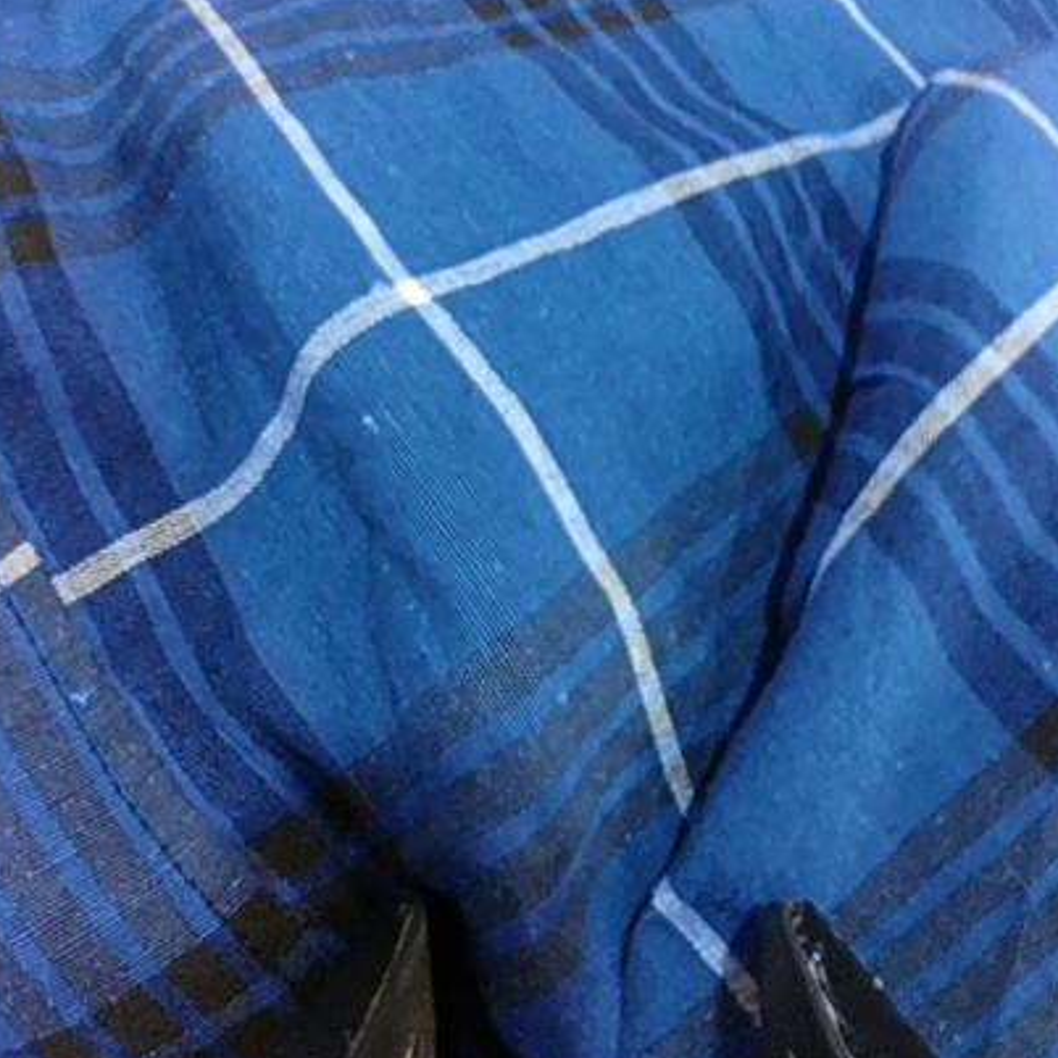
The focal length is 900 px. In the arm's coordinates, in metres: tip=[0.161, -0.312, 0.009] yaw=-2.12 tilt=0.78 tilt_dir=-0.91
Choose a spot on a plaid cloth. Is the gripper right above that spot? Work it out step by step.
Plaid cloth: pixel (598, 406)
Spot straight below the gripper: (599, 947)
Error right in the image ≈ -0.003 m
Error up in the image ≈ 0.063 m
Image right, in the arm's axes = (cos(yaw), sin(yaw)) = (cos(-2.12), sin(-2.12)) = (-0.522, -0.853)
Image up, in the arm's axes = (-sin(yaw), cos(yaw)) = (0.853, -0.522)
Move = error right × image right + error up × image up = -0.003 × (-0.522, -0.853) + 0.063 × (0.853, -0.522) = (0.055, -0.030) m
Target = tip + move = (0.161, -0.312) + (0.055, -0.030) = (0.216, -0.342) m
Distance to move = √(0.055² + (-0.030)²) = 0.063 m
Lined up (within 0.02 m)? 0.063 ≥ 0.02, so no
